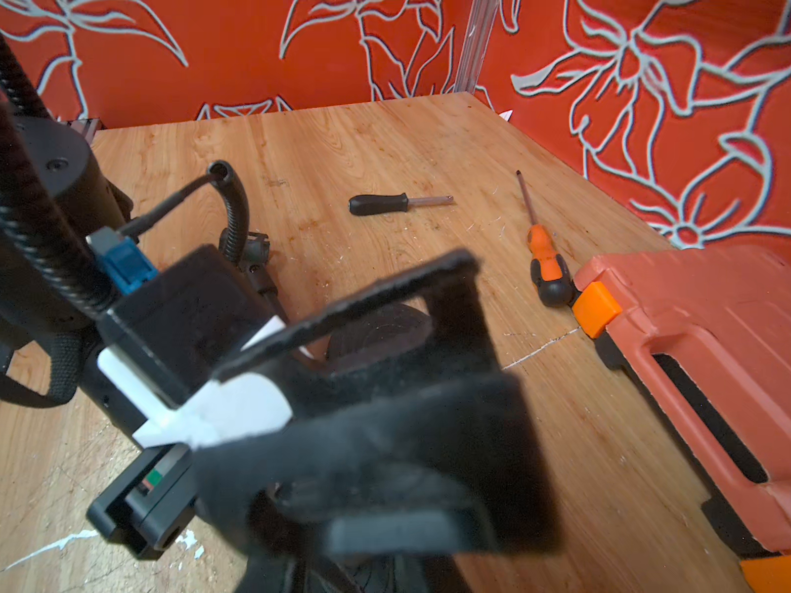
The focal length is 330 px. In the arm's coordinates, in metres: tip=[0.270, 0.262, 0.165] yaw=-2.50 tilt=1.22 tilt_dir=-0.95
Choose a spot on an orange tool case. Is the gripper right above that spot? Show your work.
Orange tool case: pixel (716, 324)
Where the gripper would land: (338, 558)
Offset right in the image ≈ 0.291 m
Offset up in the image ≈ 0.135 m
Image right, in the arm's axes = (cos(yaw), sin(yaw)) = (cos(-2.50), sin(-2.50)) = (-0.801, -0.598)
Image up, in the arm's axes = (-sin(yaw), cos(yaw)) = (0.598, -0.801)
Move = offset right × image right + offset up × image up = 0.291 × (-0.801, -0.598) + 0.135 × (0.598, -0.801) = (-0.152, -0.282) m
Goal = tip + move = (0.270, 0.262) + (-0.152, -0.282) = (0.118, -0.020) m
Distance to move = √((-0.152)² + (-0.282)²) = 0.320 m
Lined up (within 0.02 m)? 0.320 ≥ 0.02, so no
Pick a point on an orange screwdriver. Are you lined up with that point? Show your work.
Orange screwdriver: pixel (551, 278)
Where the gripper would land: (338, 558)
Offset right in the image ≈ 0.200 m
Offset up in the image ≈ 0.204 m
Image right, in the arm's axes = (cos(yaw), sin(yaw)) = (cos(-2.50), sin(-2.50)) = (-0.801, -0.598)
Image up, in the arm's axes = (-sin(yaw), cos(yaw)) = (0.598, -0.801)
Move = offset right × image right + offset up × image up = 0.200 × (-0.801, -0.598) + 0.204 × (0.598, -0.801) = (-0.038, -0.283) m
Goal = tip + move = (0.270, 0.262) + (-0.038, -0.283) = (0.232, -0.021) m
Distance to move = √((-0.038)² + (-0.283)²) = 0.286 m
Lined up (within 0.02 m)? 0.286 ≥ 0.02, so no
